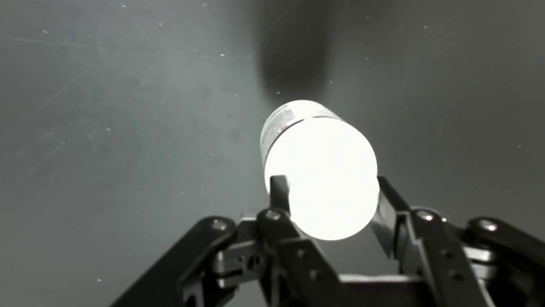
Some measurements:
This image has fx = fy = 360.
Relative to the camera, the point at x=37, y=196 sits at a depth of 34.4 cm.
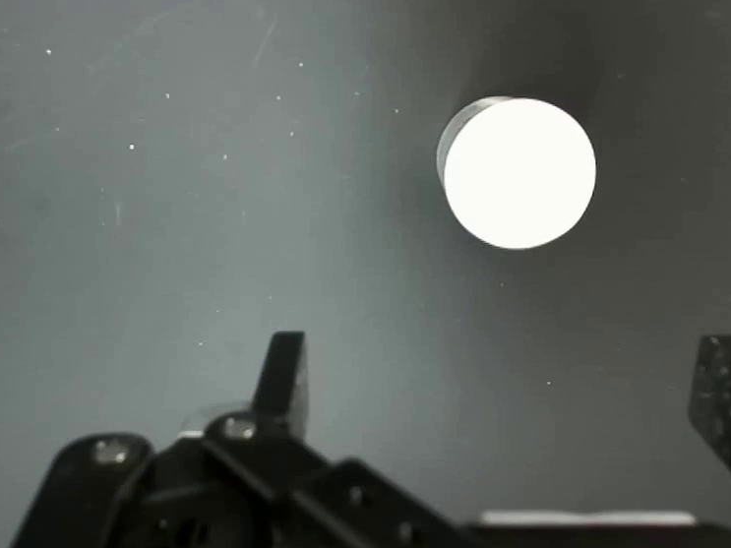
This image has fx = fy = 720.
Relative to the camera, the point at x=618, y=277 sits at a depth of 35.7 cm.
